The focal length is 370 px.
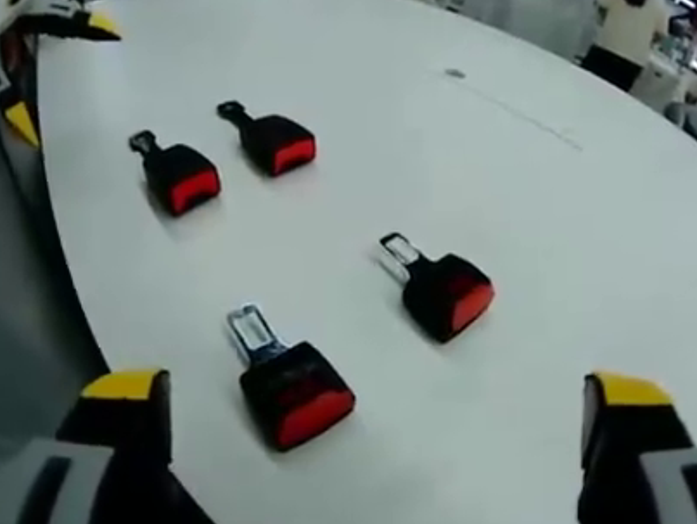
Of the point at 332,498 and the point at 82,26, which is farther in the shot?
the point at 82,26

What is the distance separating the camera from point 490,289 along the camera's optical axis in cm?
23.0

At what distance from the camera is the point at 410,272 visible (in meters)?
0.244

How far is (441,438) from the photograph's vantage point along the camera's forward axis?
0.187 metres

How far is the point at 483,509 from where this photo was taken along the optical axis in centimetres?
15.9

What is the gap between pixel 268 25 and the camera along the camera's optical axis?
649mm

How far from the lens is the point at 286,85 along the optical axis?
44.0 cm

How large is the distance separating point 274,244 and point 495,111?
0.385 m

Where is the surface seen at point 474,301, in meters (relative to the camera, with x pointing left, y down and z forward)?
(-0.080, 0.027, 0.223)

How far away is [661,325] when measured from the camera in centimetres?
24.5

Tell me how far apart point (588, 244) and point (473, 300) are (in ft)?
0.587

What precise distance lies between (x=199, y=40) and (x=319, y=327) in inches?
24.71

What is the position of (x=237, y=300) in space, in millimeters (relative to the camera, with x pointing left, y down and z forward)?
(72, 26, 232)

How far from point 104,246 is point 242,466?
196 millimetres

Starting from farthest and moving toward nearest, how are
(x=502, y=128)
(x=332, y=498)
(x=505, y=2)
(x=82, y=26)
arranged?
(x=505, y=2) → (x=502, y=128) → (x=82, y=26) → (x=332, y=498)

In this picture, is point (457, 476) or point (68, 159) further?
point (68, 159)

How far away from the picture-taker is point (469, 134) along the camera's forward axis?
405 mm

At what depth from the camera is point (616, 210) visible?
1.138 feet

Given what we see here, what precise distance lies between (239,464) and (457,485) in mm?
117

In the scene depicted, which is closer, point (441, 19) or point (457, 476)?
point (457, 476)

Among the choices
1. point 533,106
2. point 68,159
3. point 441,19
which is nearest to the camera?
point 68,159

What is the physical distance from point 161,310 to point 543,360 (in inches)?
10.23

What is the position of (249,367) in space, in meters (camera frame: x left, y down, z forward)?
(0.058, 0.063, 0.204)
